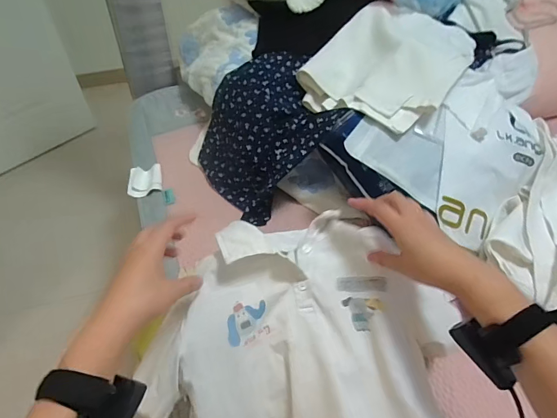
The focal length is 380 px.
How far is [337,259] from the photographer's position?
1.664 ft

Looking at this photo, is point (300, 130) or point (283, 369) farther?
point (300, 130)

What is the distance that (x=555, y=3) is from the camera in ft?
2.56

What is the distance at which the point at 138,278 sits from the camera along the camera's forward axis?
1.123 ft

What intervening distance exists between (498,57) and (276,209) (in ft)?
1.73

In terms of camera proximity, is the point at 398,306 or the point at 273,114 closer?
the point at 398,306

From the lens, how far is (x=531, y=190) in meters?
0.60

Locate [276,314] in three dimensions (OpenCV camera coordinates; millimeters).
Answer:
(-3, 128, 461)

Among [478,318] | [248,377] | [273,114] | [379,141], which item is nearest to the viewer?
[478,318]

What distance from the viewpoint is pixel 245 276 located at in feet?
1.52

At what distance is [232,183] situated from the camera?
2.394ft

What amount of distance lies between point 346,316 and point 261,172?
0.32 metres

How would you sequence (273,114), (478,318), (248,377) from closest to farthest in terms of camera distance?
(478,318)
(248,377)
(273,114)

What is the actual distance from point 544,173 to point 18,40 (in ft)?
6.49

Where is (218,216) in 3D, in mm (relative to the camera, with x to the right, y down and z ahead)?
(-112, 14, 699)

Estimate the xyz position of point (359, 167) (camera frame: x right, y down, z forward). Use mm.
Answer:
(128, -66, 609)

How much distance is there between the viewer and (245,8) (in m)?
0.80

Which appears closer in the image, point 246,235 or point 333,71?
point 246,235

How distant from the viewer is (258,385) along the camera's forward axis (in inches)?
17.11

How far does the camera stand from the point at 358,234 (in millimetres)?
511

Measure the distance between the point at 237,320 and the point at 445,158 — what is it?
0.39 metres

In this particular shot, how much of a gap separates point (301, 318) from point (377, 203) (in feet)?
0.54

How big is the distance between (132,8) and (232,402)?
864mm
